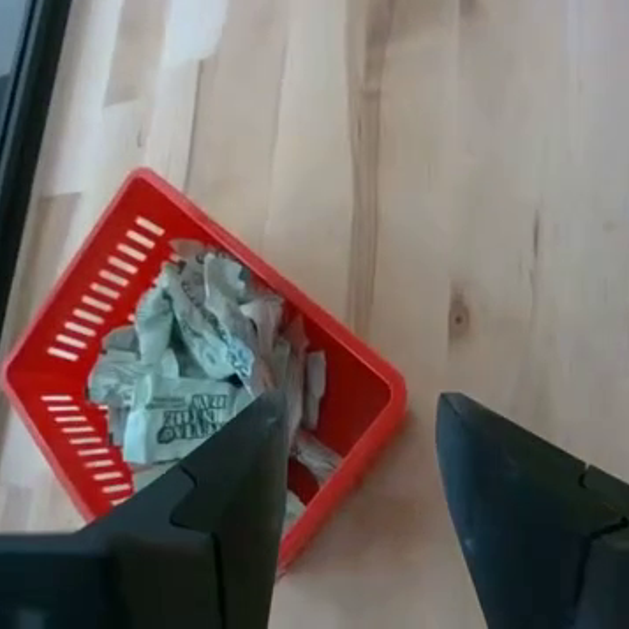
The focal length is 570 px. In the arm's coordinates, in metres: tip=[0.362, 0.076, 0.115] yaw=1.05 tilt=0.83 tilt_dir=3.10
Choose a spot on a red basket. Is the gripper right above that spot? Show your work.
Red basket: at (152, 215)
Spot straight below the gripper: (483, 470)
Gap right in the image ≈ -0.117 m
Gap up in the image ≈ 0.108 m
Image right, in the arm's axes = (cos(yaw), sin(yaw)) = (cos(1.05), sin(1.05)) = (0.498, 0.867)
Image up, in the arm's axes = (-sin(yaw), cos(yaw)) = (-0.867, 0.498)
Move = gap right · image right + gap up · image up = -0.117 · (0.498, 0.867) + 0.108 · (-0.867, 0.498) = (-0.152, -0.048) m
Goal = tip + move = (0.362, 0.076) + (-0.152, -0.048) = (0.210, 0.028) m
Length of the move = √((-0.152)² + (-0.048)²) = 0.159 m
Lined up (within 0.02 m)? 0.159 ≥ 0.02, so no
